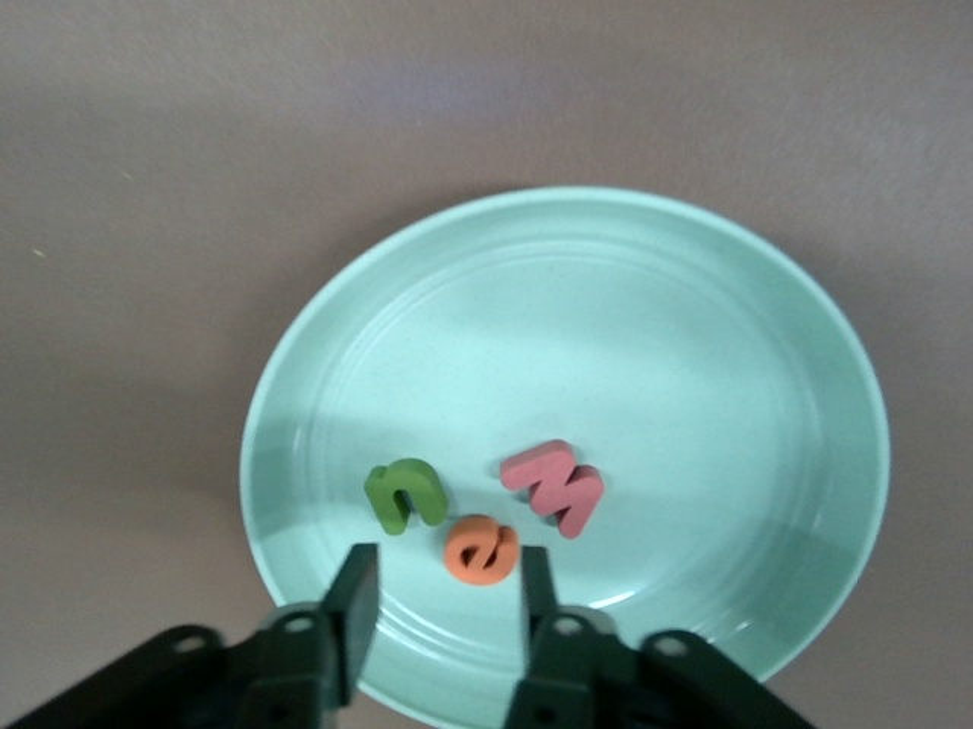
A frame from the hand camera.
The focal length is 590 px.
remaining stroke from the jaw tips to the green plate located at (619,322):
0.03 m
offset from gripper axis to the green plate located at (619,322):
0.05 m right and 0.07 m up
